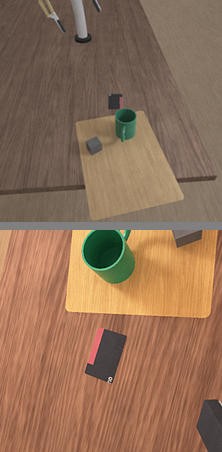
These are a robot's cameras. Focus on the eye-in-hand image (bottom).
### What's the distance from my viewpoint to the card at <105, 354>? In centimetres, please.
45.7 cm.

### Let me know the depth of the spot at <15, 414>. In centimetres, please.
50.3 cm.

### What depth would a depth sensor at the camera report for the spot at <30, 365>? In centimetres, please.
49.8 cm.

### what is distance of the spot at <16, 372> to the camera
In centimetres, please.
50.7 cm.

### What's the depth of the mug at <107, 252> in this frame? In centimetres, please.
46.0 cm.

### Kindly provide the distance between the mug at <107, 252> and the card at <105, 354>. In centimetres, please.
17.7 cm.

